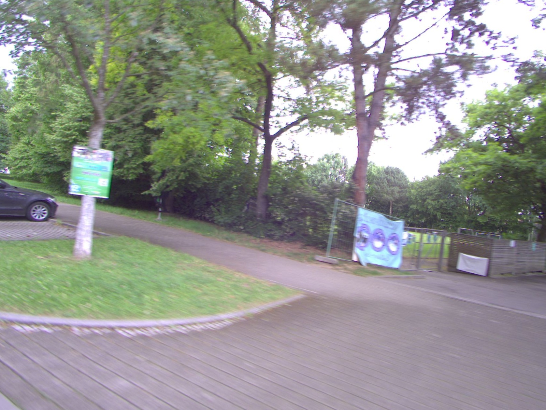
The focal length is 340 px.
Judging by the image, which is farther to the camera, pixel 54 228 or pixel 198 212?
pixel 198 212

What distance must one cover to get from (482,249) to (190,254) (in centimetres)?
1236

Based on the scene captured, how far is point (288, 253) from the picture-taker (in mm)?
11088

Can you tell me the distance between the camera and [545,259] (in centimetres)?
1773

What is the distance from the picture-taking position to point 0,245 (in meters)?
6.73

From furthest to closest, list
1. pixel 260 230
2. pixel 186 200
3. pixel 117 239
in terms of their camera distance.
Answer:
pixel 186 200 → pixel 260 230 → pixel 117 239

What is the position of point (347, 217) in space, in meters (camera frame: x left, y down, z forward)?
(-2.55, 0.42, 11.38)

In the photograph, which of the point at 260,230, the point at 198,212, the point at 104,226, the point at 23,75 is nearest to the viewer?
the point at 23,75

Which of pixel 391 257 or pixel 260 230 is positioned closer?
pixel 391 257

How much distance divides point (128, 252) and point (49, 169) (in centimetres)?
1760

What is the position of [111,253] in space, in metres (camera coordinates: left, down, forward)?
(2.99, 0.87, 6.43)

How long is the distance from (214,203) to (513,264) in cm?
1474

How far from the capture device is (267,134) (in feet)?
43.4

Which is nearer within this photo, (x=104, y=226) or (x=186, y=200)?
(x=104, y=226)

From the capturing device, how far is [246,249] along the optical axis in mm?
10778

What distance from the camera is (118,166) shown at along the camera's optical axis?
16.3m

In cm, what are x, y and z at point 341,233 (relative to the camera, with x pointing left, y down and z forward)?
(-243, 98, 1179)

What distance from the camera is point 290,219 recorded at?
1339 cm

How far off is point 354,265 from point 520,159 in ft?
44.9

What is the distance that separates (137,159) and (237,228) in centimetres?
577

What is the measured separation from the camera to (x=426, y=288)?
8363 mm

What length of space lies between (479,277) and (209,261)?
1124 cm

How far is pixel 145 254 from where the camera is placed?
24.4 ft
